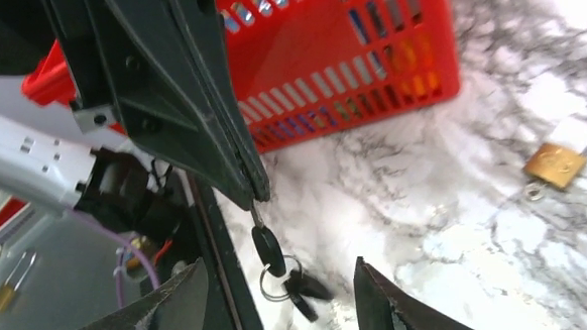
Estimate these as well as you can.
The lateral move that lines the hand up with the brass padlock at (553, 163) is 9 in right.
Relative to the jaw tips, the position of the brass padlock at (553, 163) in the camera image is higher.
